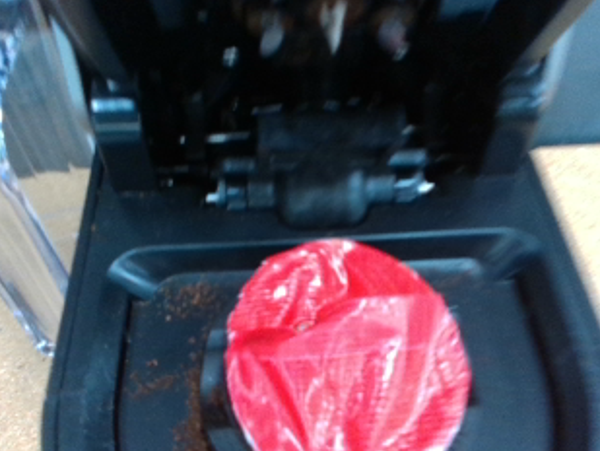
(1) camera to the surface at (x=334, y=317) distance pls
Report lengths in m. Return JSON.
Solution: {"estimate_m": 0.117}
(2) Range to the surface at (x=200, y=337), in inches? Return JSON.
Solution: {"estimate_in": 5.4}
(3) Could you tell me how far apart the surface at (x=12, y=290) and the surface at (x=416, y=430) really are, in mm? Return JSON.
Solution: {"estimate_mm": 170}
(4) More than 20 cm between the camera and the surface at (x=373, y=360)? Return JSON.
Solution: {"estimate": false}
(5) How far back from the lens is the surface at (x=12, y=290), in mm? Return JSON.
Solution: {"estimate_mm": 222}
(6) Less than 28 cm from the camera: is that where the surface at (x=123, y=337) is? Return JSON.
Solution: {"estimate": true}
